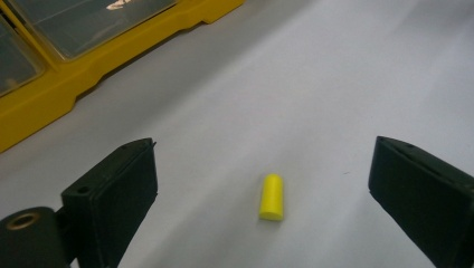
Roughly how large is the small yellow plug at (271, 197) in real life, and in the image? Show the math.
Actual size ≈ 2.5 cm
Edges: (271, 173), (271, 220)
Apparent size = 220 − 173 = 47 px
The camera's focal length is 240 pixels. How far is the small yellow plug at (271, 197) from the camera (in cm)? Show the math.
Depth = focal length × actual size ÷ apparent size = 240 × 2.5 ÷ 47 = 12.8 cm
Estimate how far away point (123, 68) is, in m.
0.200
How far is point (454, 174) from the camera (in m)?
0.066
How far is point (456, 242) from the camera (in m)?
0.062
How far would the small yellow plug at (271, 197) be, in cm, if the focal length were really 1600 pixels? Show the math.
Depth = focal length × actual size ÷ apparent size = 1600 × 2.5 ÷ 47 = 85.1 cm
